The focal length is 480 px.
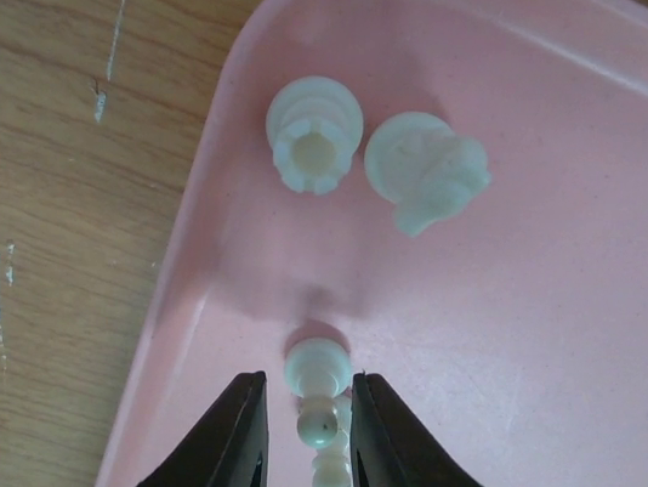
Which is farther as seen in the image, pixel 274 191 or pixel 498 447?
pixel 498 447

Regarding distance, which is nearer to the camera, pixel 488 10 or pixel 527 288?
pixel 488 10

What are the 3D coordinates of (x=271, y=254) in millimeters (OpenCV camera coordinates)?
(-11, 2, 103)

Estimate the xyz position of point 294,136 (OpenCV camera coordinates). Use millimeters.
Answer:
(-4, -15, 66)

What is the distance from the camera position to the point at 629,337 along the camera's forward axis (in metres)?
0.112

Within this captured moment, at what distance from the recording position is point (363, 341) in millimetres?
112

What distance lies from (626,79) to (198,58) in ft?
0.263

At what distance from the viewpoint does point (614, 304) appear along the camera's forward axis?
108 mm

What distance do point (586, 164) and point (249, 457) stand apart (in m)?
0.083

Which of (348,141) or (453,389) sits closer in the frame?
(348,141)

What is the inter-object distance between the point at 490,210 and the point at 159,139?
0.070 m

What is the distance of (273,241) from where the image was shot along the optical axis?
0.101 meters

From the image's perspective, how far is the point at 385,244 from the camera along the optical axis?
0.334 feet

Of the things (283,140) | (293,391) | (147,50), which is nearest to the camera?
(283,140)

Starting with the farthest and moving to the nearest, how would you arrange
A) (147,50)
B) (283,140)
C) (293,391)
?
(293,391) > (147,50) > (283,140)

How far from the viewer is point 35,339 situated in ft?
0.377

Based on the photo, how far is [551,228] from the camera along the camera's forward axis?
0.101 metres

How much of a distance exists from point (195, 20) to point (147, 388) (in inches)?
3.18

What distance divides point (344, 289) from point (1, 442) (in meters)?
0.107

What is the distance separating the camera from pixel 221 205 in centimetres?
9.7

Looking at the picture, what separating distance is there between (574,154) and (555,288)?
3.0 cm

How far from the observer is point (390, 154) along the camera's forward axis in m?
0.086

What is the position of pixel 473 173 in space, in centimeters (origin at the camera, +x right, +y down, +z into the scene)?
(2.0, -0.9, 6.4)
